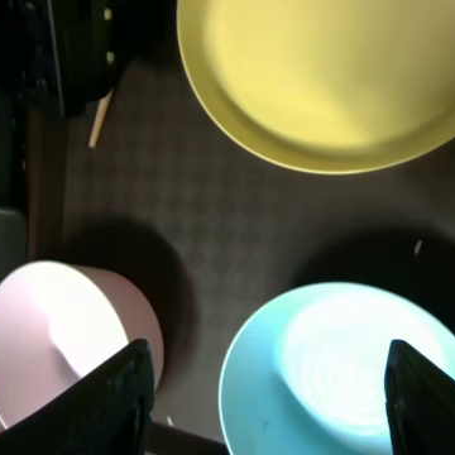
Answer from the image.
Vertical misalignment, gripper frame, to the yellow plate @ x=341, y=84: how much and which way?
Target offset 1.9 inches up.

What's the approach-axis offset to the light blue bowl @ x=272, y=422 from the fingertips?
3.2 inches or so.

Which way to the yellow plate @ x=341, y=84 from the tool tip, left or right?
I'm going with right.

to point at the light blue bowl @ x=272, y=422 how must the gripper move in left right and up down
Shift 0.1 inches to the right and 4.4 inches down.

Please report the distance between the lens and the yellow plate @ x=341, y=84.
Somewhere near 8.5 inches.

